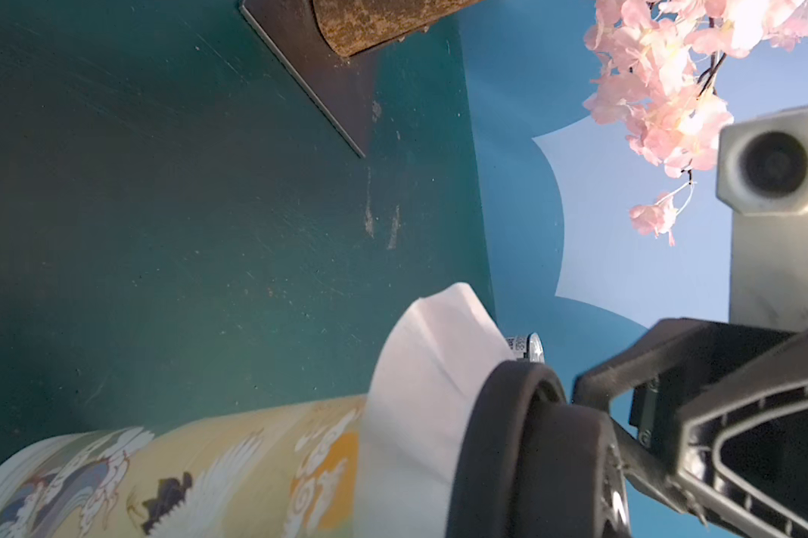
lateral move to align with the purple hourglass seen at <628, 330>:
Not found.
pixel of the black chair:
Not found.
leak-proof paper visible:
True.
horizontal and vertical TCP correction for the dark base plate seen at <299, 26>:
Left 7.5 centimeters; up 5.5 centimeters.
